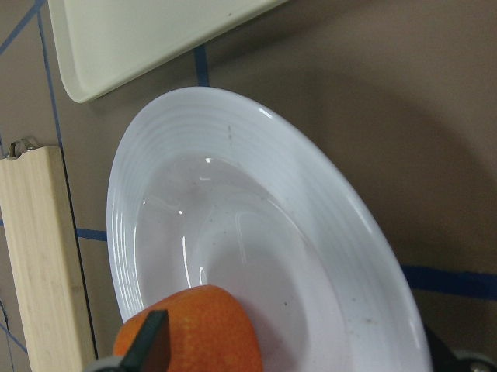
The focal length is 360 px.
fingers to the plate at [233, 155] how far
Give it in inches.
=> 2.9in
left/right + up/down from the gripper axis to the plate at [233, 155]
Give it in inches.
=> 0.8in left and 2.8in up
